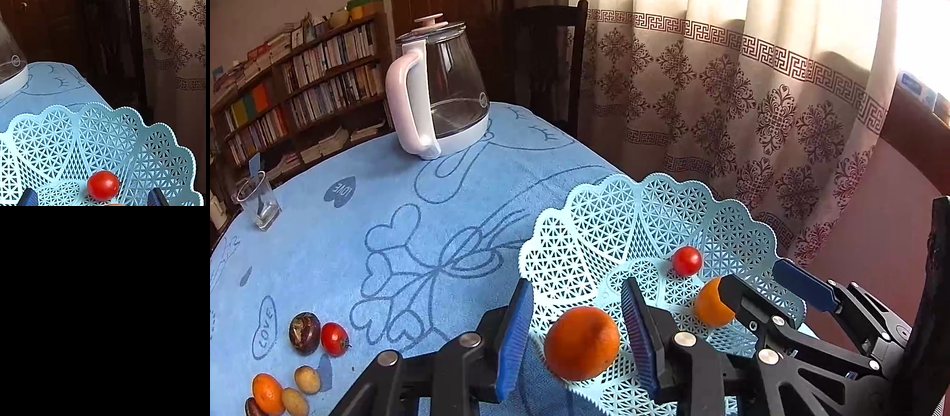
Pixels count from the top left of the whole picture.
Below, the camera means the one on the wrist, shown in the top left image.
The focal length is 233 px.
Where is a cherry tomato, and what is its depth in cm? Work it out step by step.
Location: (103, 185)
Opposite edges: (86, 186), (119, 186)
Apparent size = 119 - 86 = 33 px
Real size ≈ 2.8 cm
Distance = focal length * real size / apparent size = 233 * 2.8 / 33 = 19.8 cm
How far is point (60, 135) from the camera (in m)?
0.247
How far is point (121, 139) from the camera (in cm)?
22.4
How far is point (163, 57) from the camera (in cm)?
101.3
